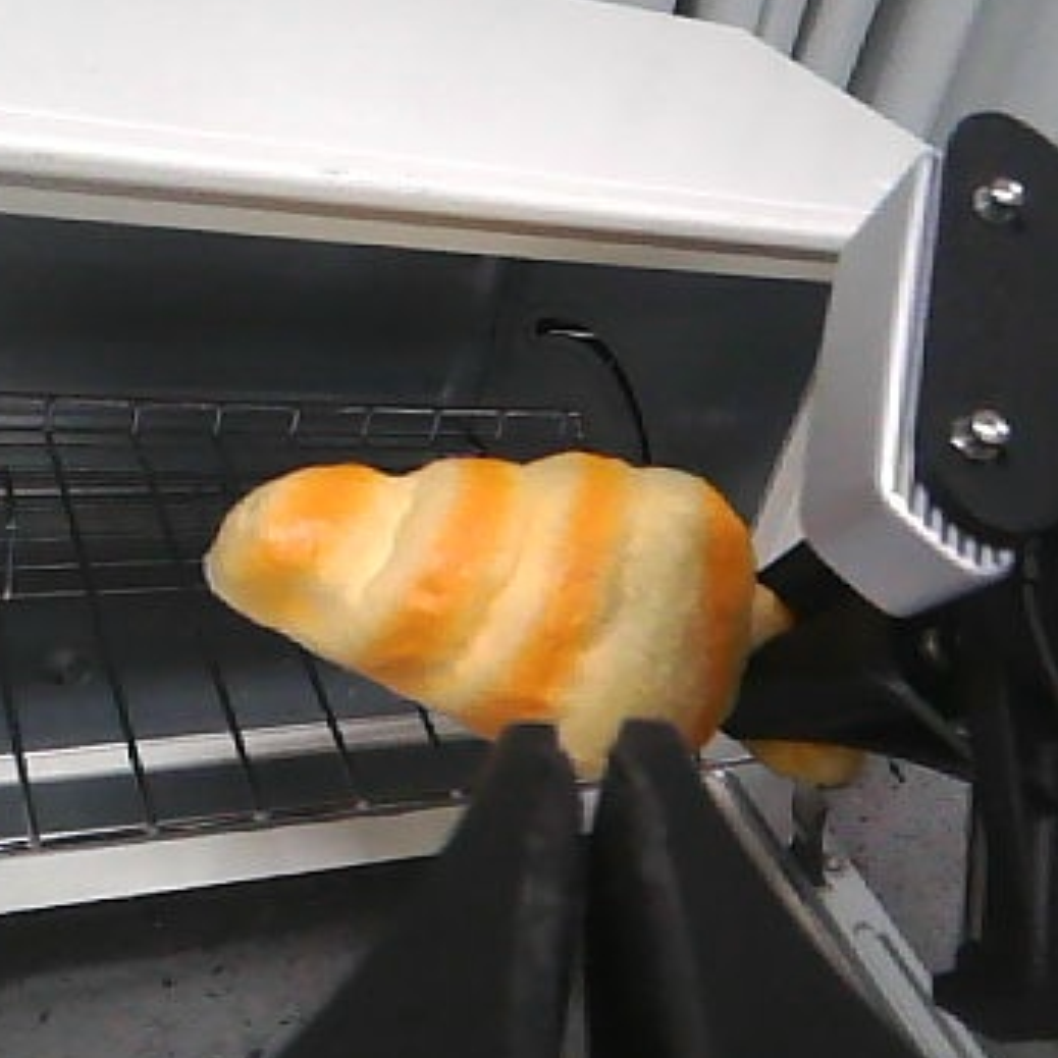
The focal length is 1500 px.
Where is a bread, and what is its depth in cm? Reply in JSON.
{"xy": [499, 603], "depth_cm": 30.9}
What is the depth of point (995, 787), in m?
0.235
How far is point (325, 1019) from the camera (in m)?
0.073
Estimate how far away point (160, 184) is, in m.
0.288
